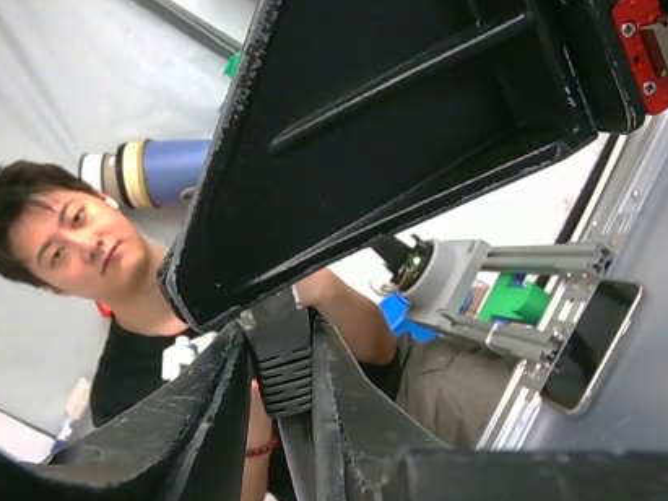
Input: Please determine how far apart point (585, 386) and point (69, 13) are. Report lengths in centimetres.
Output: 231.4 centimetres.
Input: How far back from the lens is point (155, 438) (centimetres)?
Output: 7.8 centimetres.
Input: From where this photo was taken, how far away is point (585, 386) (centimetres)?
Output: 65.3 centimetres.
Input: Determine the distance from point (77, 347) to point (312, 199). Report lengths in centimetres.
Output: 240.7 centimetres.
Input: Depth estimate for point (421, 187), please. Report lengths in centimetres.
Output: 12.6 centimetres.
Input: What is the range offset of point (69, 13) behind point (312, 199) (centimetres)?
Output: 220.0 centimetres.
